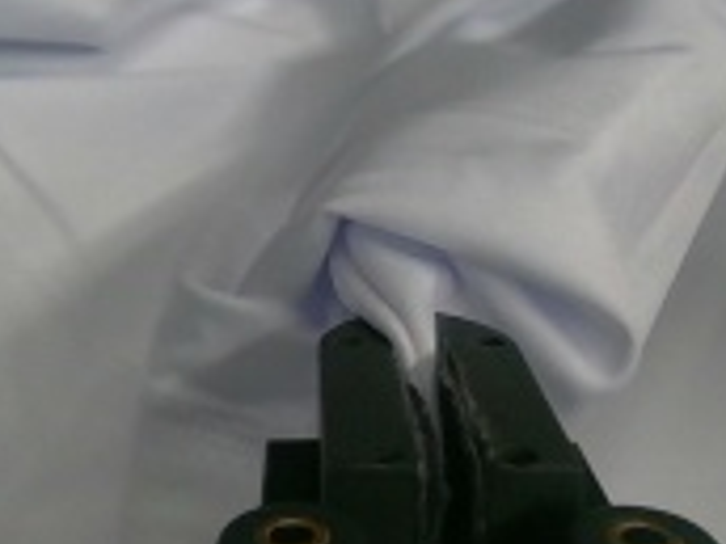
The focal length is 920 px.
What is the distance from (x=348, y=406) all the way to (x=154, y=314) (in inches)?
4.51

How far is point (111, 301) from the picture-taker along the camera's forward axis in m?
0.194

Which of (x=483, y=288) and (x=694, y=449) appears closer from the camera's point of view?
(x=483, y=288)

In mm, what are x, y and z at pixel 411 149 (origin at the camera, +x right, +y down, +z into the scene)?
(7, -17, 130)

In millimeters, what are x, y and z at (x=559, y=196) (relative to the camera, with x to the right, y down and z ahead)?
(25, -10, 122)

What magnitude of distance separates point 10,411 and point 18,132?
73 millimetres

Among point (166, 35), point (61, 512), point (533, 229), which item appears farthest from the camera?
point (166, 35)

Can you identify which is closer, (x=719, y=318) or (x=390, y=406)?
(x=390, y=406)

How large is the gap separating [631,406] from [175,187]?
0.422 feet

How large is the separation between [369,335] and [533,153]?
35mm

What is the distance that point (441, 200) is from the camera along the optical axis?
120 millimetres

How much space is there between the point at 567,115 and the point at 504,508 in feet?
0.241

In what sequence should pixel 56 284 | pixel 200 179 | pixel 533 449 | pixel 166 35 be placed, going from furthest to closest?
1. pixel 166 35
2. pixel 200 179
3. pixel 56 284
4. pixel 533 449

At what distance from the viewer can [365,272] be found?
0.123 m

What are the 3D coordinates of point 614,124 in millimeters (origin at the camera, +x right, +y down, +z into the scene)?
(36, -21, 135)

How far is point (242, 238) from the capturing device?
21.9 cm

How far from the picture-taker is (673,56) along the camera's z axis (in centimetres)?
15.6

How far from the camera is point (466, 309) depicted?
4.89 inches

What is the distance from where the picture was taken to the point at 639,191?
0.137m

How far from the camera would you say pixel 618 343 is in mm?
128

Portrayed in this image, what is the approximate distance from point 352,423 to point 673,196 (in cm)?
8.3

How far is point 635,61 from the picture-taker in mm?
151
